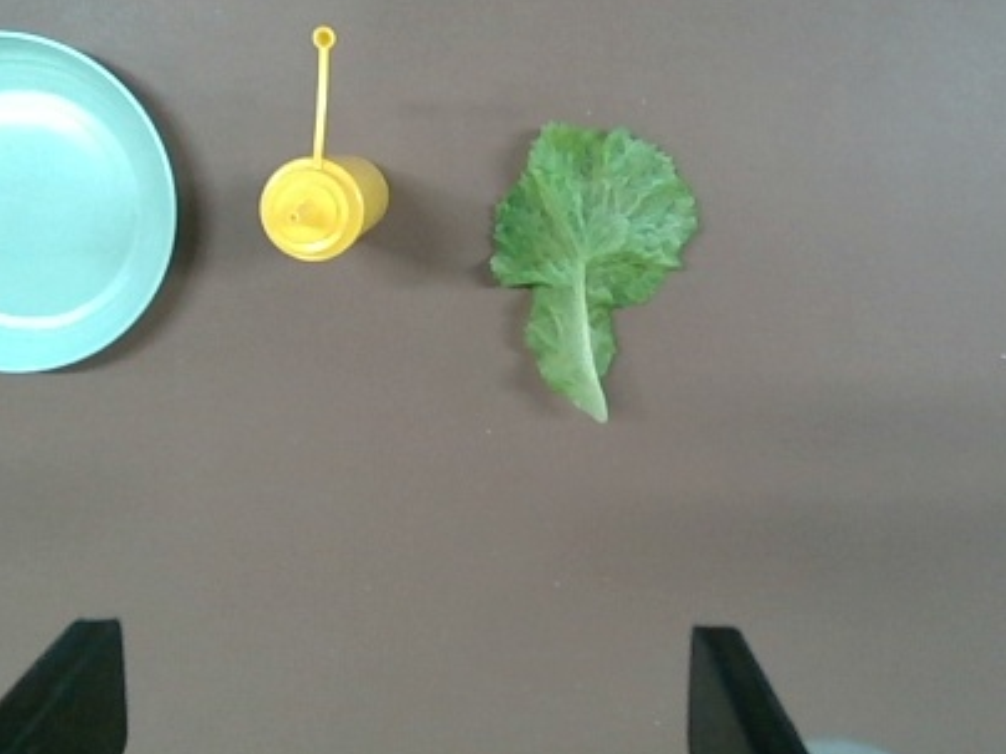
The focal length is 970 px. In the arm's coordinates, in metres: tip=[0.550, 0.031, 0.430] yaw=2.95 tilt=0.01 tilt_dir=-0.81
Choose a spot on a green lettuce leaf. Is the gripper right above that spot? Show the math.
Green lettuce leaf: at (598, 220)
Going straight down, the gripper lands at: (459, 316)
Offset right in the image ≈ 0.082 m
Offset up in the image ≈ 0.059 m
Image right, in the arm's axes = (cos(yaw), sin(yaw)) = (cos(2.95), sin(2.95)) = (-0.982, 0.190)
Image up, in the arm's axes = (-sin(yaw), cos(yaw)) = (-0.190, -0.982)
Move = offset right · image right + offset up · image up = 0.082 · (-0.982, 0.190) + 0.059 · (-0.190, -0.982) = (-0.092, -0.042) m
Target = tip + move = (0.550, 0.031) + (-0.092, -0.042) = (0.458, -0.011) m
Length of the move = √((-0.092)² + (-0.042)²) = 0.101 m
Lined up (within 0.02 m)? 0.101 ≥ 0.02, so no
